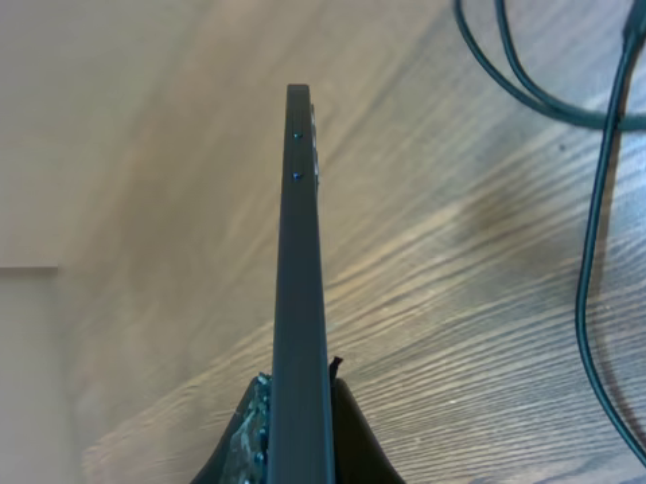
<question>Depth reading at point (140, 213) (cm)? Digits only.</question>
<answer>62.4</answer>
<question>depth of point (603, 430)
[cm] Digits only.</question>
<answer>22.7</answer>
<question>What's the range from the camera to point (544, 70) (cm)? Digits only.</question>
<answer>24.6</answer>
<question>Which is the more faraway one, point (12, 88) or point (89, 258)?</question>
<answer>point (89, 258)</answer>
<question>checking depth order, point (28, 110) or point (225, 47) nearer the camera?</question>
<answer>point (225, 47)</answer>
